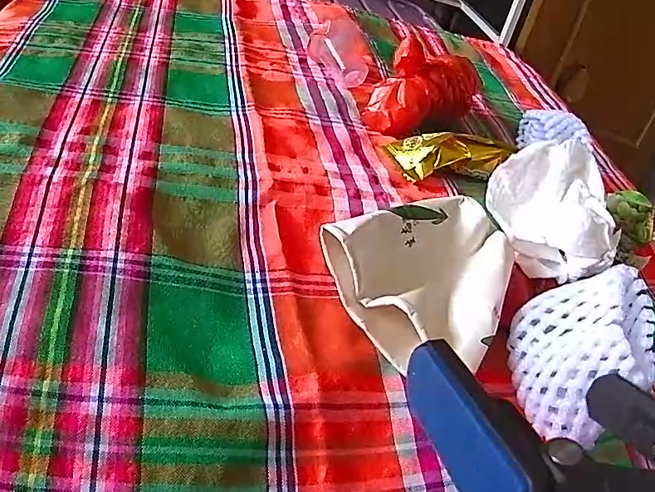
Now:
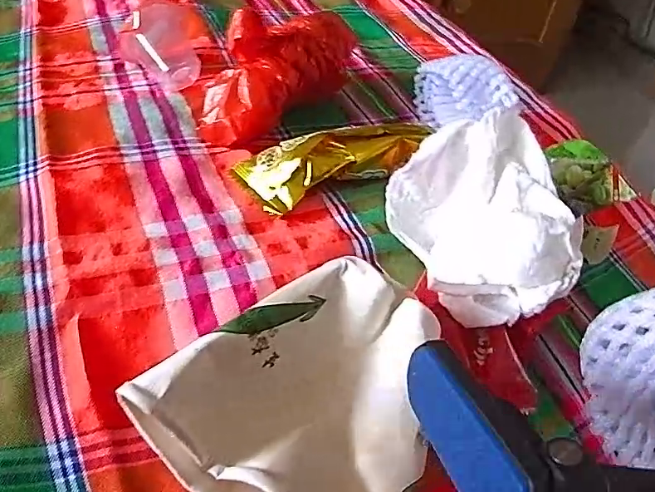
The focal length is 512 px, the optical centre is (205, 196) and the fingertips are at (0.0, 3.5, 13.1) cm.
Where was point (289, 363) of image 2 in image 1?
[421, 247]
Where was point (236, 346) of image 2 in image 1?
[393, 222]
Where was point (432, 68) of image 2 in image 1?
[533, 115]
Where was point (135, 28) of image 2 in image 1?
[325, 33]
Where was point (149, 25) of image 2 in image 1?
[334, 34]
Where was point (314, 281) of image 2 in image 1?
[442, 202]
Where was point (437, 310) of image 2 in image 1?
[513, 258]
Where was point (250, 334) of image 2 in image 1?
[403, 218]
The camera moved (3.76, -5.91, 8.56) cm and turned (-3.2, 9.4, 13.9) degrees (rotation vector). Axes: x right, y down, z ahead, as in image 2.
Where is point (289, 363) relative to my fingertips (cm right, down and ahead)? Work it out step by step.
Same point in image 1: (421, 247)
Lens distortion: large, but it has little effect on this depth
Without the rotation = (421, 247) rotated by (3.2, -9.4, -13.9) degrees = (330, 176)
Shift in y = 176 − 363 = -187 px
Pixels from centre = 176 − 196 = -20 px
Depth = (focal length × move down − pixels from centre × move ahead) ÷ shift = (512 × (-5.91) − (-20) × 8.56) ÷ (-187) = (-3025.92 − (-171.2)) ÷ (-187) = -2854.72 ÷ (-187) = 15.3 cm
Right of the camera ≈ 2.6 cm
Down from the camera ≈ 5.2 cm
From the fingertips = (right, down, depth) − fingertips = (2.6, 5.2, 15.3) − (0.0, 3.5, 13.1) = (2.6, 1.7, 2.2) cm
Between the fingers? no
